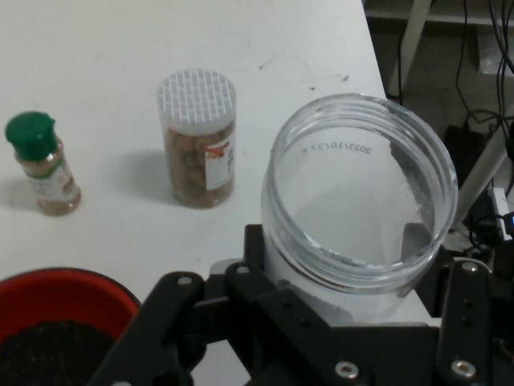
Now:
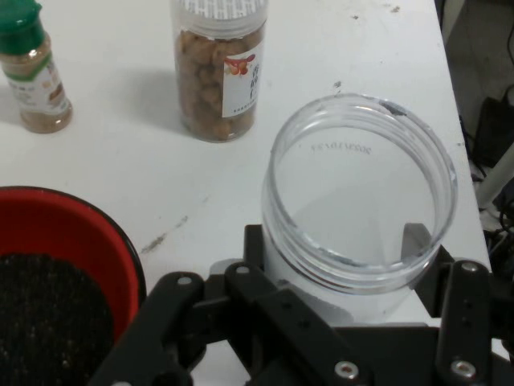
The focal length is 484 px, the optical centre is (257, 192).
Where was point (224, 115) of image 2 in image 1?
[208, 188]
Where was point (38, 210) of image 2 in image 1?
[66, 286]
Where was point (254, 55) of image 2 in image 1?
[228, 142]
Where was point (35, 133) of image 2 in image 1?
[51, 216]
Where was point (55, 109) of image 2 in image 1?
[68, 196]
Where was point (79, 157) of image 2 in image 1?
[91, 233]
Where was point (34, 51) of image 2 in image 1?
[50, 156]
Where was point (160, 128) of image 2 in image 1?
[155, 201]
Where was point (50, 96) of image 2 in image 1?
[63, 187]
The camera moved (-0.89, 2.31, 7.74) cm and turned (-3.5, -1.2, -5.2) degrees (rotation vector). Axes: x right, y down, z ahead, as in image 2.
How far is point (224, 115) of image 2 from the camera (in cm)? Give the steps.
Match in image 1: (208, 188)
Lens distortion: small
With the camera's turn undone = (208, 188) rotated by (3.5, 1.2, 5.2) degrees = (220, 154)
Disparity in y = 154 - 115 = 39 px
Pixels from centre = 154 - 192 = -38 px
Depth = (focal length * move down - pixels from centre * move ahead) / disparity = (484 * 2.31 - (-38) * 7.74) / 39 = (1118.04 - (-294.12)) / 39 = 1412.16 / 39 = 36.2 cm
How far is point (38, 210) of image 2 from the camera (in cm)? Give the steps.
Match in image 1: (66, 286)
Lens distortion: small
With the camera's turn undone = (66, 286) rotated by (3.5, 1.2, 5.2) degrees = (73, 238)
Disparity in x = 73 - 38 = 35 px
Pixels from centre = 73 - 257 = -184 px
Depth = (focal length * move right - pixels from centre * move ahead) / disparity = (484 * (-0.89) - (-184) * 7.74) / 35 = (-430.76 - (-1424.16)) / 35 = 993.4 / 35 = 28.4 cm
